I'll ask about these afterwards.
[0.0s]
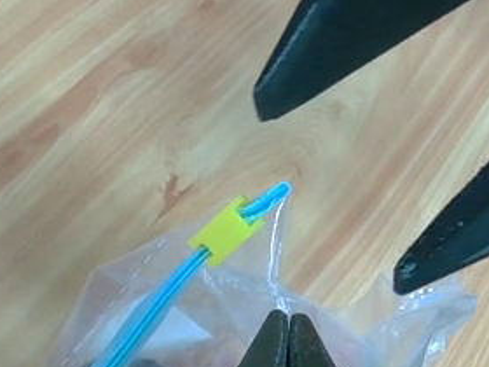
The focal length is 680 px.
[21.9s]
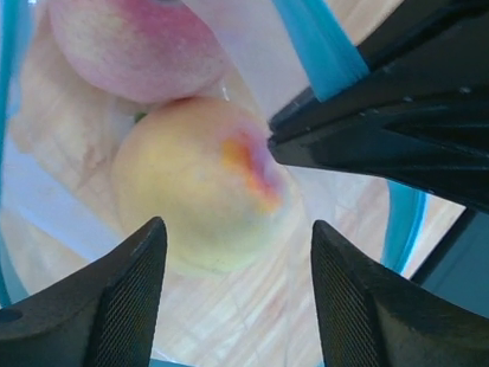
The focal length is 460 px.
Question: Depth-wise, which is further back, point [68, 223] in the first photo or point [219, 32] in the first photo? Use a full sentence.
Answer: Measured from the camera, the farther of point [68, 223] in the first photo and point [219, 32] in the first photo is point [219, 32] in the first photo.

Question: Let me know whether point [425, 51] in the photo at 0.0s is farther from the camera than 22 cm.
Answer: yes

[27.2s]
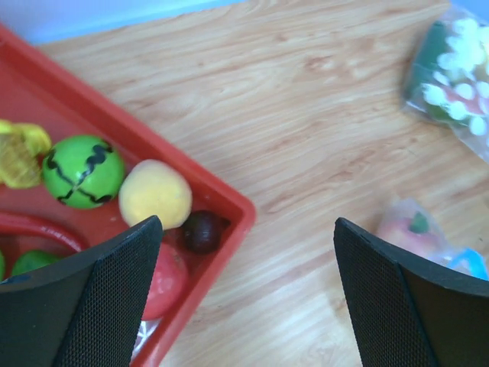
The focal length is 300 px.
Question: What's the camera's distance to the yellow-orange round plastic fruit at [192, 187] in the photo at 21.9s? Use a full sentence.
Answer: From the lens, the yellow-orange round plastic fruit at [192, 187] in the photo at 21.9s is about 19.0 cm away.

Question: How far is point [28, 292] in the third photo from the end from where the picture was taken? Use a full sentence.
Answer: From where the picture was taken, point [28, 292] in the third photo from the end is about 29.9 cm away.

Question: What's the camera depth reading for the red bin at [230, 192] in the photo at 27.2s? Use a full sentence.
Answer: The estimated depth of the red bin at [230, 192] in the photo at 27.2s from the camera is 33.0 cm.

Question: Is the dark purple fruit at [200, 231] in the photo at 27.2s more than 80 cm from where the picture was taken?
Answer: no

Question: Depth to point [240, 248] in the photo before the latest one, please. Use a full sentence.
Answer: Point [240, 248] in the photo before the latest one is at a depth of 19.8 cm.

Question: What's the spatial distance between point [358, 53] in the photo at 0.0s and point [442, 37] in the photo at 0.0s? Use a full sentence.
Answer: Measured point to point, point [358, 53] in the photo at 0.0s and point [442, 37] in the photo at 0.0s are 26.2 cm apart.

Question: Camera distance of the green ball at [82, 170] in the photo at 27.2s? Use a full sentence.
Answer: Relative to the camera, the green ball at [82, 170] in the photo at 27.2s sits at a depth of 29.7 cm.

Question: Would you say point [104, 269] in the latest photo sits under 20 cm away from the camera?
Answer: yes

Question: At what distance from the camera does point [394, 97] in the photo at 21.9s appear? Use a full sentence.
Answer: The distance from the camera to point [394, 97] in the photo at 21.9s is 7.8 cm.

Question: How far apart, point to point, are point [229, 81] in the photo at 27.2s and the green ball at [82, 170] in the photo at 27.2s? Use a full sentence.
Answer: Taking depth into account, point [229, 81] in the photo at 27.2s and the green ball at [82, 170] in the photo at 27.2s are 25.6 cm apart.

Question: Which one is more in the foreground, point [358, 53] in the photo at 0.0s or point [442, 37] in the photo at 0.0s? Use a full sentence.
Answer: Between point [358, 53] in the photo at 0.0s and point [442, 37] in the photo at 0.0s, the one that comes first in depth is point [358, 53] in the photo at 0.0s.

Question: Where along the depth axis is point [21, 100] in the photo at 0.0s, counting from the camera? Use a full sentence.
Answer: The camera is separated from point [21, 100] in the photo at 0.0s by 32.8 cm.

